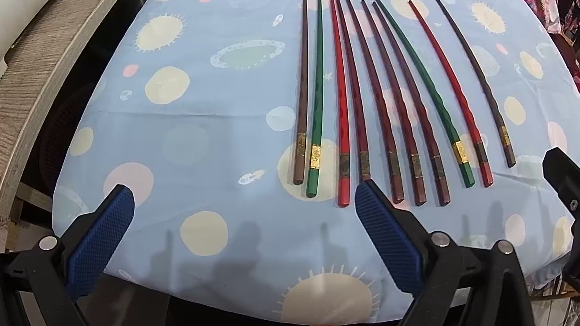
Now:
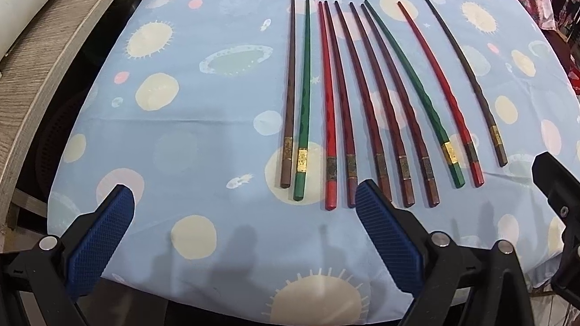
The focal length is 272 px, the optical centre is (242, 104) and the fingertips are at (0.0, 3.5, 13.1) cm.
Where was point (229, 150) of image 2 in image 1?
[239, 145]
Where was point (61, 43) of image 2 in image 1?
[70, 34]
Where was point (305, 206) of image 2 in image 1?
[317, 203]
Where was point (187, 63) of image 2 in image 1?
[198, 56]
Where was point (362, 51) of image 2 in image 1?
[375, 48]
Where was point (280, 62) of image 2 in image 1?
[293, 58]
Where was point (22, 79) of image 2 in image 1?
[29, 70]
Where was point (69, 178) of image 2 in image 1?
[76, 171]
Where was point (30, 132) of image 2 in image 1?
[36, 124]
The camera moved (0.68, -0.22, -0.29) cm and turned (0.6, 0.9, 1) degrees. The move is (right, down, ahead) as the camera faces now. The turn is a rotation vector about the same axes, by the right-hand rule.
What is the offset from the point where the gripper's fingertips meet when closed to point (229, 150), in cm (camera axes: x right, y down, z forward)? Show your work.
In image 1: (239, 145)
Lens distortion: small
With the camera's turn undone = (239, 145) rotated by (-0.6, -0.9, -1) degrees = (235, 148)
Parallax in x = 235 - 229 = 6 px, too small to triangulate
Depth by eye ~ 21.7 cm
Right of the camera = (x - centre x) * depth / focal length = (229 - 242) * 21.7 / 272 = -1.0 cm
Down from the camera = (y - centre y) * depth / focal length = (150 - 104) * 21.7 / 272 = 3.7 cm
From the fingertips = (right, down, depth) - fingertips = (-1.0, 3.7, 21.7) - (0.0, 3.5, 13.1) = (-1.0, 0.2, 8.6) cm
Between the fingers? no
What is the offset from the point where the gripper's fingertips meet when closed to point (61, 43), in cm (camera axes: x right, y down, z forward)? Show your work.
In image 1: (70, 34)
Lens distortion: too large to triangulate
Depth by eye ~ 24.8 cm
Right of the camera ~ -20.1 cm
Down from the camera ~ -6.8 cm
From the fingertips = (right, down, depth) - fingertips = (-20.1, -6.8, 24.8) - (0.0, 3.5, 13.1) = (-20.1, -10.3, 11.7) cm
Between the fingers? no
